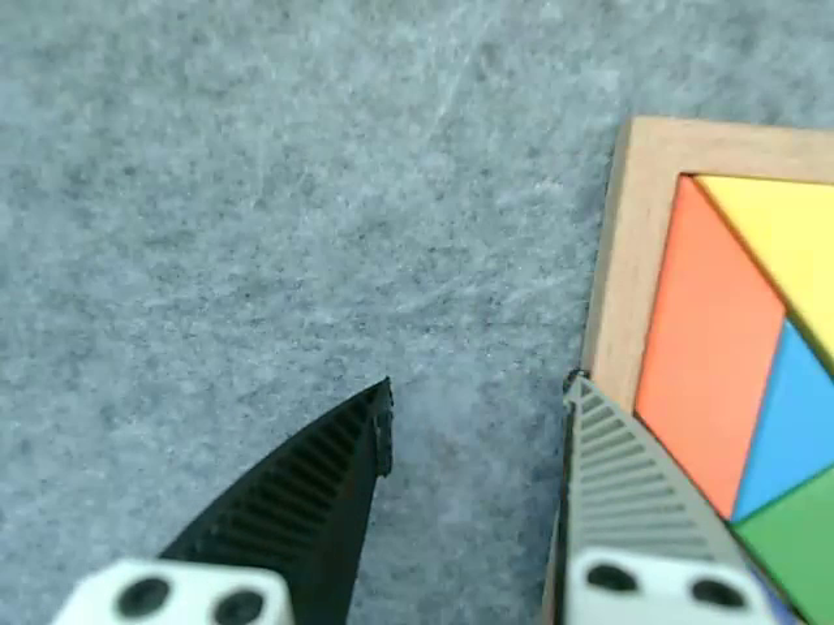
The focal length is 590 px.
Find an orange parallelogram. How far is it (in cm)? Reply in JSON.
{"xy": [717, 322], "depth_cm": 12.2}
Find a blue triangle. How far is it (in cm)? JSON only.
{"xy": [791, 448], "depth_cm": 12.7}
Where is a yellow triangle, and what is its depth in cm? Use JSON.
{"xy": [783, 220], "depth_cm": 11.4}
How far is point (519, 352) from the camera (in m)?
0.132
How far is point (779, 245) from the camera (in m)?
0.115
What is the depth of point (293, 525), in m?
0.091
